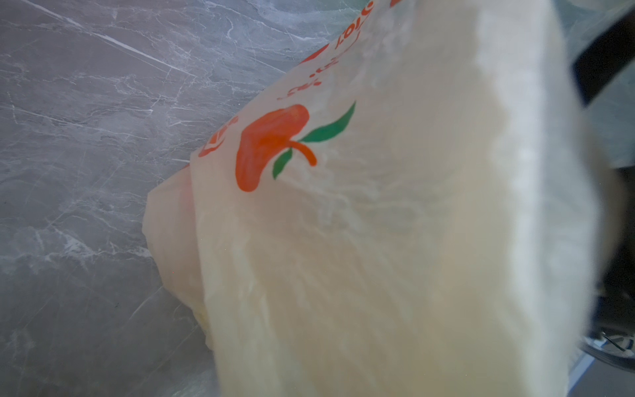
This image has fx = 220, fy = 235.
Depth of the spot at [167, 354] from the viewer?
The camera sees the spot at [167, 354] at a depth of 19.4 centimeters.
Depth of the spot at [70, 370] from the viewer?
The camera sees the spot at [70, 370] at a depth of 17.8 centimeters.
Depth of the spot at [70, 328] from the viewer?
The camera sees the spot at [70, 328] at a depth of 18.6 centimeters.
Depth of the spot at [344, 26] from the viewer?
The camera sees the spot at [344, 26] at a depth of 38.6 centimeters.
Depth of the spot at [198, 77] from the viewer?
The camera sees the spot at [198, 77] at a depth of 29.1 centimeters.
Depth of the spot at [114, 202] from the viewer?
The camera sees the spot at [114, 202] at a depth of 22.3 centimeters.
